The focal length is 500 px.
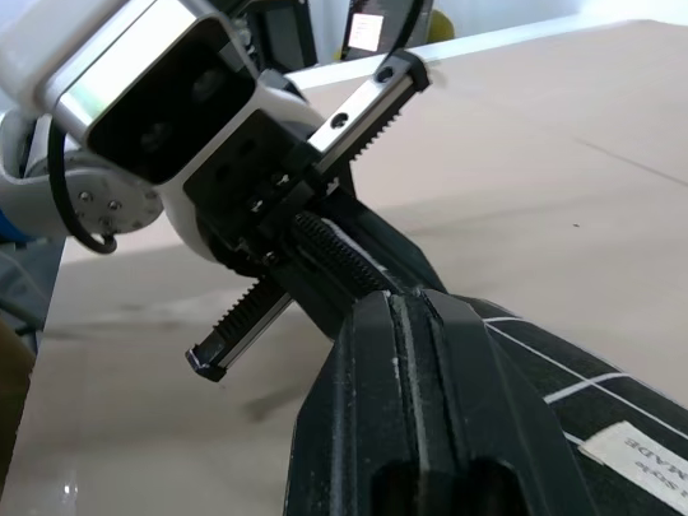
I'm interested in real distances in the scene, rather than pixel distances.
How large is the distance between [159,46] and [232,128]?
3.0 centimetres

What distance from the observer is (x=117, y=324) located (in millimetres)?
273

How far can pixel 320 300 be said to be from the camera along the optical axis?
0.487 ft

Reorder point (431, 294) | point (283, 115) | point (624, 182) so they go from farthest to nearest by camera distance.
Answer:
point (624, 182) → point (283, 115) → point (431, 294)

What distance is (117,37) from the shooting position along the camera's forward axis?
10.3 centimetres

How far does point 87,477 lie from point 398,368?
0.585 feet

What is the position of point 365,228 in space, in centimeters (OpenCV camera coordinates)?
(0.6, -0.9, 15.2)

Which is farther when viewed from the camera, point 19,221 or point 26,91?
point 19,221

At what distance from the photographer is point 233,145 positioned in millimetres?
134

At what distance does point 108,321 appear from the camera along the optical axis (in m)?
0.277

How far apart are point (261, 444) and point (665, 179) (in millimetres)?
294

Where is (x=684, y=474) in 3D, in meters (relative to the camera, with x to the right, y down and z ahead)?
(0.066, 0.042, 0.095)

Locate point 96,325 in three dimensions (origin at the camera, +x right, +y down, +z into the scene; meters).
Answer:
(-0.135, 0.037, 0.276)

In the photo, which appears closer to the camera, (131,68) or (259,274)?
(131,68)

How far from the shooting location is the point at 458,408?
60 mm

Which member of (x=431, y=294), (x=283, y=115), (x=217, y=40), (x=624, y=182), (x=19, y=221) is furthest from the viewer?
(x=624, y=182)

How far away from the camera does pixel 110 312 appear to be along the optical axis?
0.284m

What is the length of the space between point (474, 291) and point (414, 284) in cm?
11.7

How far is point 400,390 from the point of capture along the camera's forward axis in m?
0.063

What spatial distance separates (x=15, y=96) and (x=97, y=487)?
14.8cm

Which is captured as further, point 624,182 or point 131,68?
point 624,182

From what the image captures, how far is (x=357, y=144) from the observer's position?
0.507ft

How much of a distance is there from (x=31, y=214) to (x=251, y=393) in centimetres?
12.7
